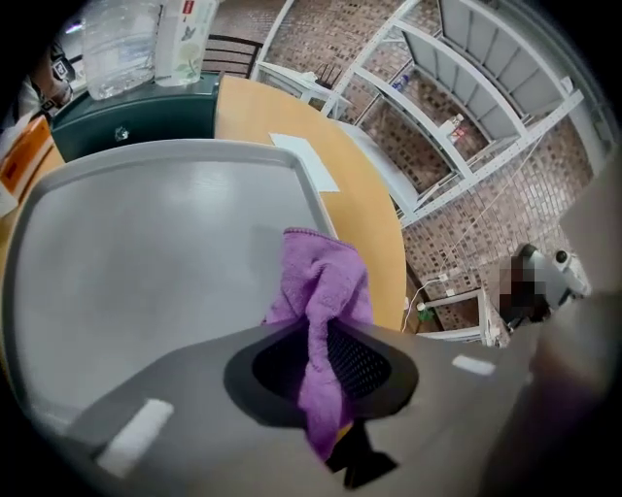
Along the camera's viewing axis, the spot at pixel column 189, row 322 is 8.0 cm out.
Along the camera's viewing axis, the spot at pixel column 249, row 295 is 10.9 cm out.
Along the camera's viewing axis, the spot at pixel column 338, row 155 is 31.2 cm out.
